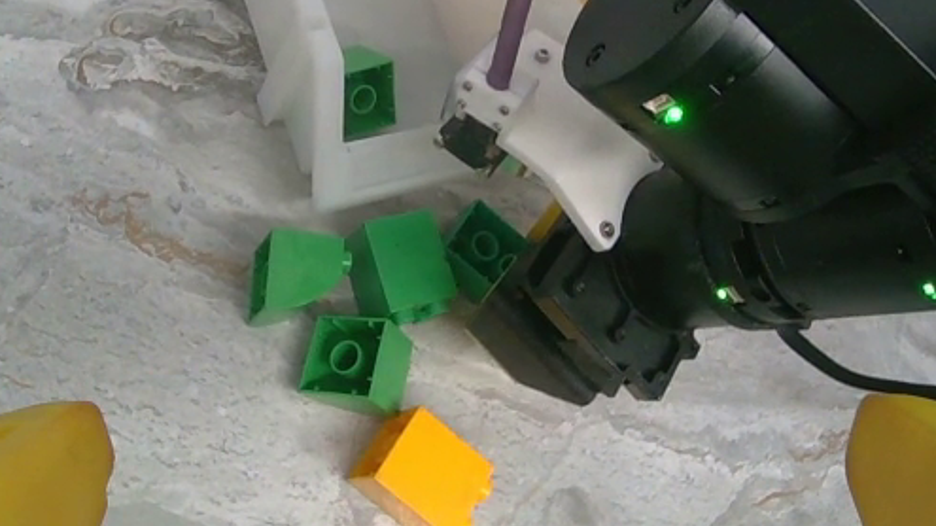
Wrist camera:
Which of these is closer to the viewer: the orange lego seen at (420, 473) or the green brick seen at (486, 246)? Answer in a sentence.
The orange lego sits closer.
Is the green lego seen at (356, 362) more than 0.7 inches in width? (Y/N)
Y
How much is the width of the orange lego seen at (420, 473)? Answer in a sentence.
It measures about 1.8 inches.
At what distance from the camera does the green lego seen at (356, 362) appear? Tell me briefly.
Looks like 11.2 inches.
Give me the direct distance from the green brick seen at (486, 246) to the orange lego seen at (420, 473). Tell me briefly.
About 4.0 inches, straight-line.
